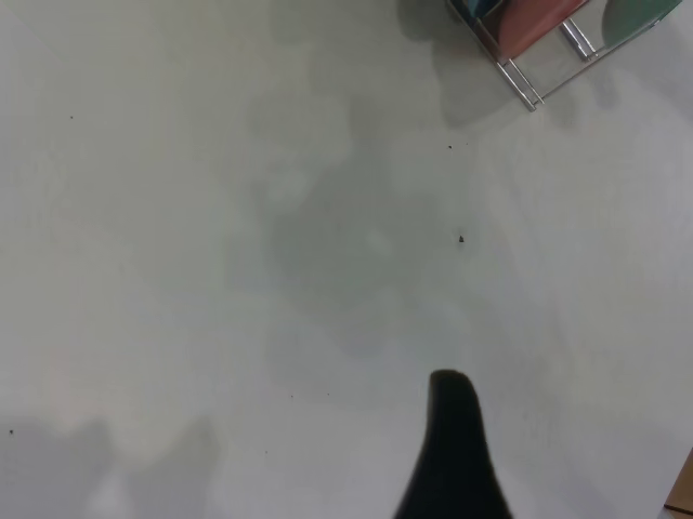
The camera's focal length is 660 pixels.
**Tell me how much more distant the surface at (556, 81) is than the surface at (301, 293). In meters, please. Number only.**
0.136

**Estimate the camera's range to the surface at (61, 478). In meters, please. Number only.**
0.301

**Where along the depth axis is the surface at (125, 444), counting from the camera? In meters, please. Number only.**
0.316

**Tell me how far into the scene the surface at (259, 177) sits, measured from the camera. In meters, please. Number only.**
0.380

**Give the depth of the surface at (653, 106) relative to the camera. In meters, please. Number only.**
0.560

**Camera distance of the surface at (541, 144)? In meters, please. Number only.**
0.490

**What distance is there between the surface at (653, 106) and the surface at (259, 177)? In meters, please. Number only.**
0.364

